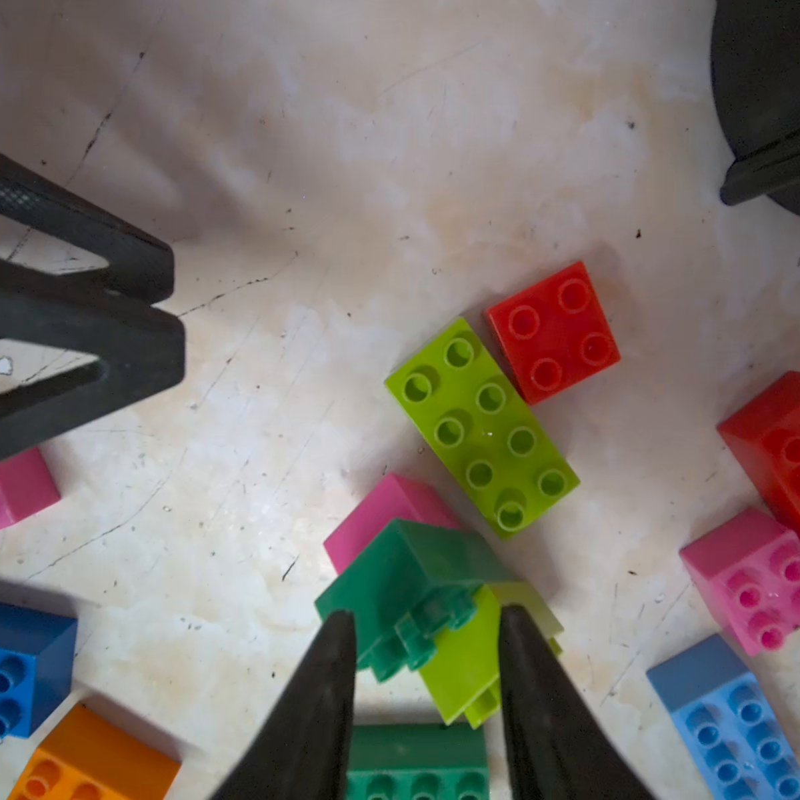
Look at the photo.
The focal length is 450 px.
Suppose the gripper picks items starting from the bottom of the frame and working up. Which of the orange brick at (91, 762) or the lime brick at (455, 393) does it pick first?
the orange brick

Suppose two copies of the orange brick at (91, 762) slid sideways at the same speed in opposite directions. Which way, right or left, is the one that exits the photo last going?
right

If the lime brick at (455, 393) slid into the orange brick at (91, 762), which way would the orange brick at (91, 762) get knocked from the camera's view, left or right?
left

Sweeping a ruler's edge bottom-to-top across the picture, which object does it meet first, the lime brick at (455, 393) or the orange brick at (91, 762)?
the orange brick

